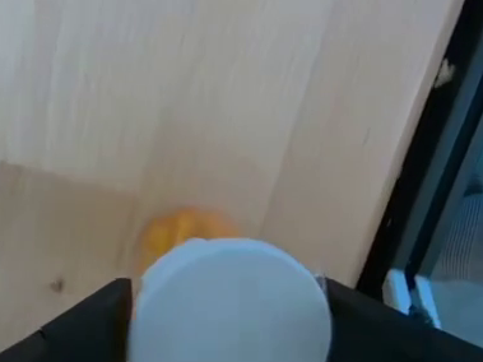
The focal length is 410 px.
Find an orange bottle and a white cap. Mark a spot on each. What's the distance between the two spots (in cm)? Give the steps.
Orange bottle: pixel (180, 230), depth ~ 14.4 cm
White cap: pixel (228, 337), depth ~ 8.1 cm
Difference across the image ~ 2.3 cm
Depth difference = 14.4 - 8.1 = 6.3 cm
Distance = sqrt(difference across the image**2 + depth difference**2) = sqrt(2.3**2 + 6.3**2) = 6.7 cm
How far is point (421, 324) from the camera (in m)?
0.075
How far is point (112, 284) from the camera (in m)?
0.099
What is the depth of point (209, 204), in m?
0.146
